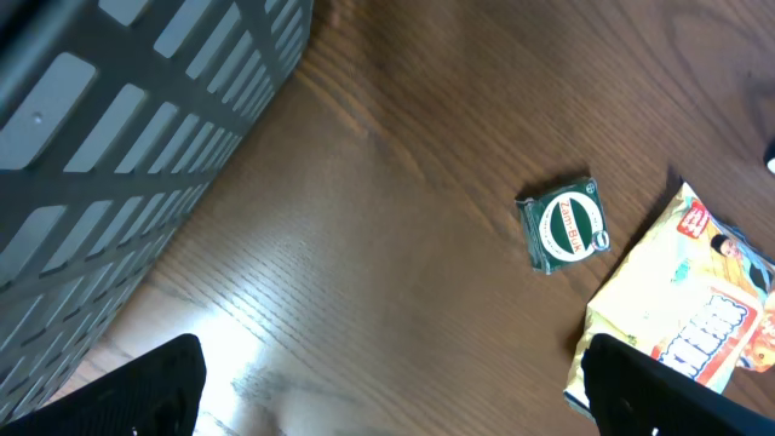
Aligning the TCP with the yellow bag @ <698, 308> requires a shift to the right.
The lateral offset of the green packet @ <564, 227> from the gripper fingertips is 14.0 centimetres right.
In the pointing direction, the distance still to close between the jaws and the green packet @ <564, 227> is 21.0 centimetres.
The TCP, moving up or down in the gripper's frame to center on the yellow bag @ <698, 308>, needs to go 13.1 centimetres down.
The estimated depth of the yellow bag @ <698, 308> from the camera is 31.4 centimetres.
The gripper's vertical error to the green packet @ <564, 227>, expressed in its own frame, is 7.3 centimetres down.
